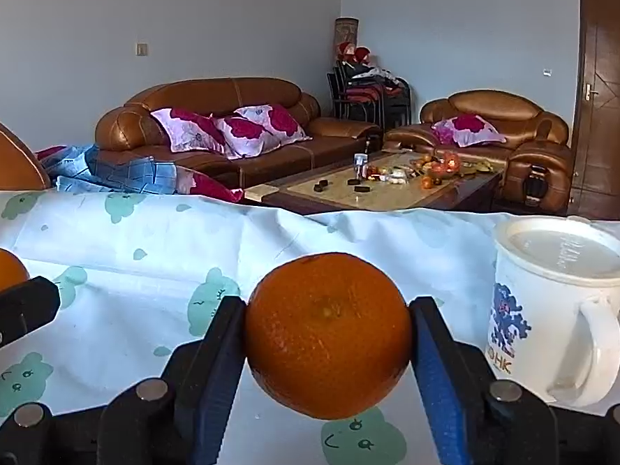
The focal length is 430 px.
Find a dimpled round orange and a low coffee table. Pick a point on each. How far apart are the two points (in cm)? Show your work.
Dimpled round orange: pixel (329, 333), depth ≈ 9.8 cm
Low coffee table: pixel (389, 179), depth ≈ 193.1 cm
Difference in the image plane ≈ 31.3 cm
Depth difference = 193.1 − 9.8 = 183.3 cm
Distance = √(difference in the image plane² + depth difference²) = √(31.3² + 183.3²) = 186.0 cm
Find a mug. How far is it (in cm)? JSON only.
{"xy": [558, 310], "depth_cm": 19.8}
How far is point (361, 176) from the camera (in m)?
1.970
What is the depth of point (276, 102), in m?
3.450
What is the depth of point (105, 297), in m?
0.316
